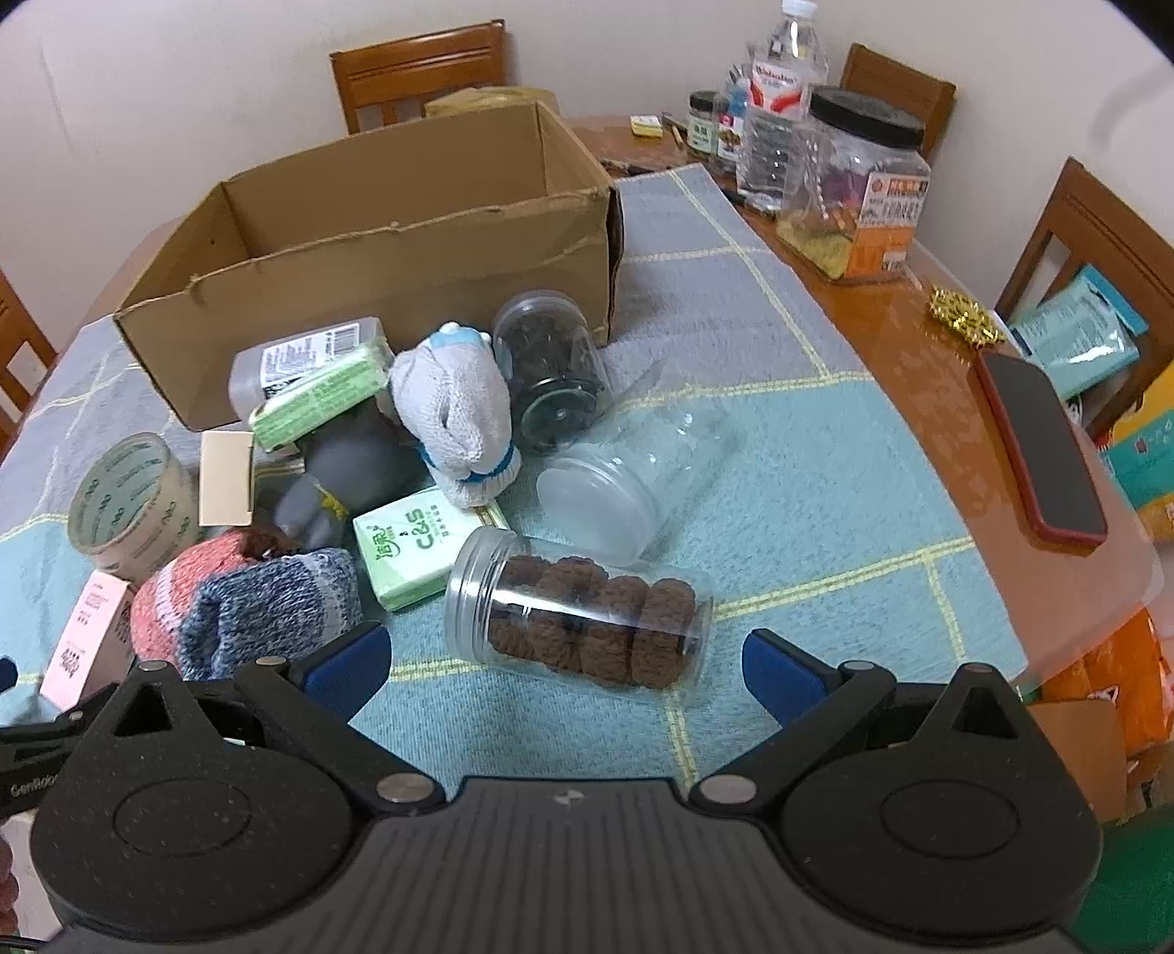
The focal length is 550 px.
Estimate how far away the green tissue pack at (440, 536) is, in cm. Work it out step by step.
Actual span ≈ 6.3 cm
Edges: (366, 568), (500, 511)
Apparent span = √((500 - 366)² + (568 - 511)²) = 146 px
Distance = focal length · actual span / apparent span = 550 · 6.3 / 146 = 23.7 cm
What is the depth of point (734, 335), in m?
0.326
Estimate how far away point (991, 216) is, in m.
0.736
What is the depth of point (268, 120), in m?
0.890
